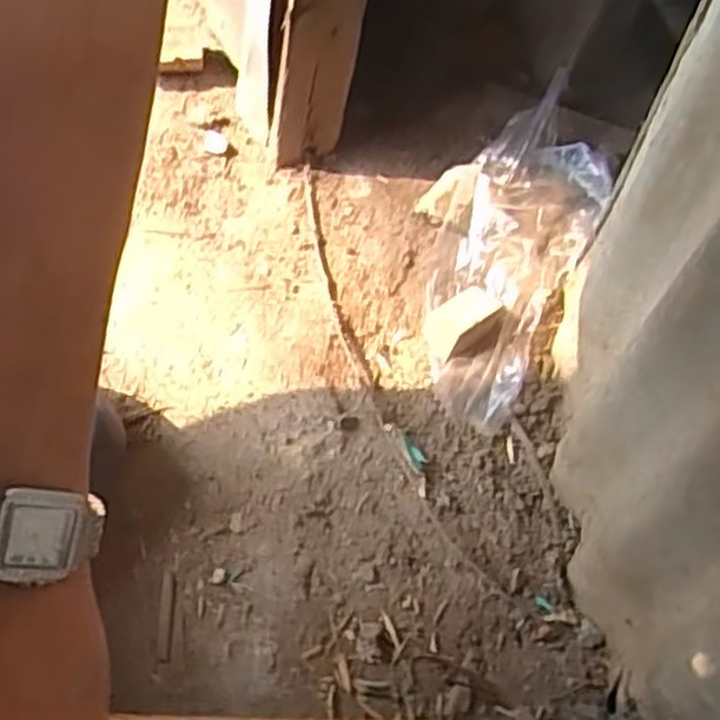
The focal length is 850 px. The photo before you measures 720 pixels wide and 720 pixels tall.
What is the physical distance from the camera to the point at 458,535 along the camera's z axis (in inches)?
20.72

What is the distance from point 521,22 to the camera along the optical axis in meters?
0.654

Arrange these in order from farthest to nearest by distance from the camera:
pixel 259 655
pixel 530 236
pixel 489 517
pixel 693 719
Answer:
1. pixel 530 236
2. pixel 489 517
3. pixel 259 655
4. pixel 693 719

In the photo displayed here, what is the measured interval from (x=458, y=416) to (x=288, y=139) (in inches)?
8.93

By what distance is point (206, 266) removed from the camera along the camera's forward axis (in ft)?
1.911

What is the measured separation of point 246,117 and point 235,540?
12.06 inches

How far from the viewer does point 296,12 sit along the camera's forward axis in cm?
49.2

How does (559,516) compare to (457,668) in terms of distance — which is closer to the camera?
(457,668)

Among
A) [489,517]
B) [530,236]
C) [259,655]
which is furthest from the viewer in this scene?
[530,236]

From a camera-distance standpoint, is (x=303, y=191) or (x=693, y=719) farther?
(x=303, y=191)

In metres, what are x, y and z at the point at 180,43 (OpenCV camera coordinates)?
(-0.131, -0.231, 0.631)

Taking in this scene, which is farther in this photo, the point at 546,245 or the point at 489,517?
the point at 546,245

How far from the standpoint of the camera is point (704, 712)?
0.389m

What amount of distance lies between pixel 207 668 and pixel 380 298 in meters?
0.269

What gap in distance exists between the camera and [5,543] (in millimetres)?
231

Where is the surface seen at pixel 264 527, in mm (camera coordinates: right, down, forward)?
(-58, 101, 506)

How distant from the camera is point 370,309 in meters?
0.587

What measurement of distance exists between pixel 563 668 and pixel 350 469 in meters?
0.175

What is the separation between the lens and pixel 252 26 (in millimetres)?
554

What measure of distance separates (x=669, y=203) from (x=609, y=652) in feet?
0.857

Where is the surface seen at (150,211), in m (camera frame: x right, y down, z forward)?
(-0.147, -0.104, 0.596)

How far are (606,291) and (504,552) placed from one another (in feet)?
0.557

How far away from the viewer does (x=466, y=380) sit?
571mm
